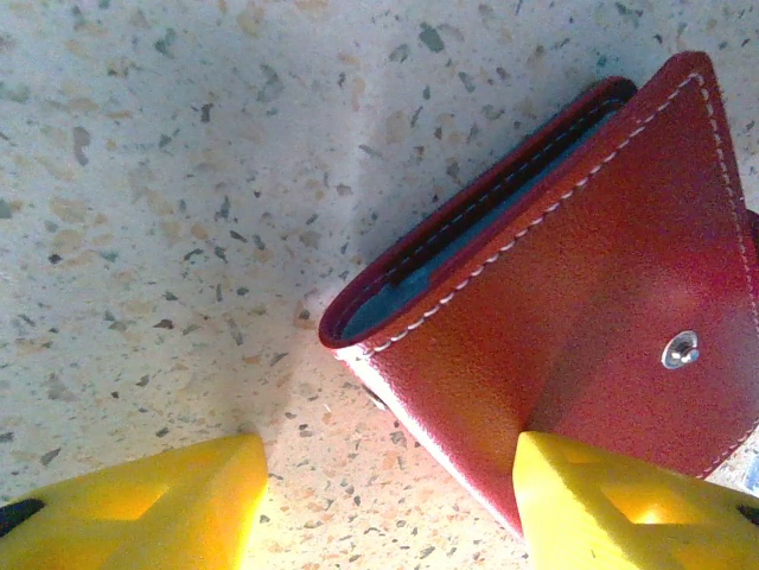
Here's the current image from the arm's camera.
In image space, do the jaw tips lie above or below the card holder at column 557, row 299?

In the frame, the jaw tips are below the card holder at column 557, row 299.

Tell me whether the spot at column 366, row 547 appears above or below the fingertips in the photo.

In the photo, the spot at column 366, row 547 is below the fingertips.

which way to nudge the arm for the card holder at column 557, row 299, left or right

From what I can see, right.

